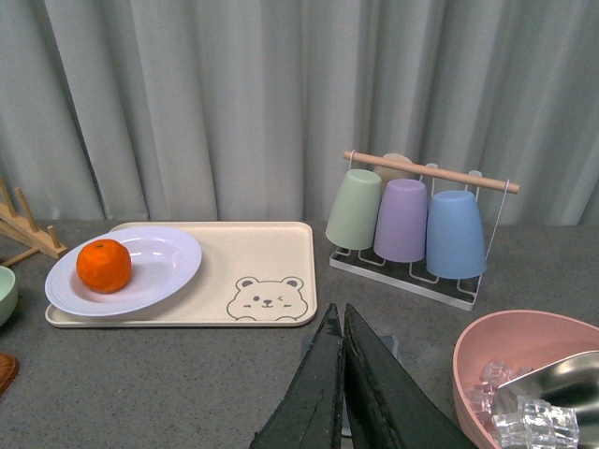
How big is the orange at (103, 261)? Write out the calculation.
True span: about 7.9 cm
Edge pixels: (103, 238), (103, 292)
Span in pixels = 292 - 238 = 54 px
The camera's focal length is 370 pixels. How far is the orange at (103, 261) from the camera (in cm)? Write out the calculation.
Distance = focal length * true span / span in pixels = 370 * 7.9 / 54 = 54.1 cm
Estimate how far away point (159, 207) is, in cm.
75.6
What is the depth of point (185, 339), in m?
0.490
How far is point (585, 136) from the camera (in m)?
0.674
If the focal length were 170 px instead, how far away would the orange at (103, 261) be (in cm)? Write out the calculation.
Distance = focal length * true span / span in pixels = 170 * 7.9 / 54 = 24.9 cm
